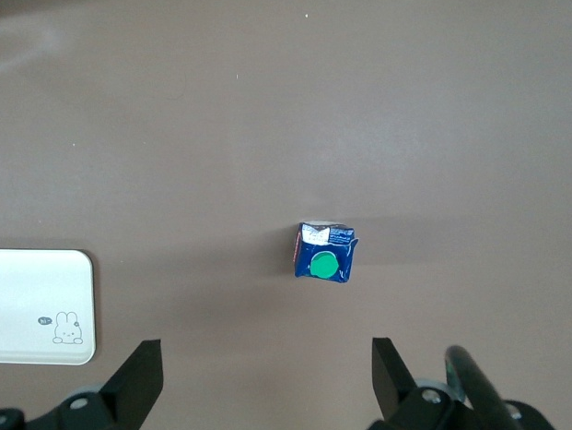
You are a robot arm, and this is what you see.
[request] How far away from the viewer does the spot at (x=442, y=7) sit?
[reply] ~589 millimeters
[request] i need the depth for the spot at (x=274, y=209)
[reply] ~639 millimeters
[request] How far from the spot at (x=8, y=85) is the spot at (x=460, y=13)?
[reply] ~813 millimeters
[request] From the camera, how far is the spot at (x=190, y=219)?
[reply] ~652 millimeters
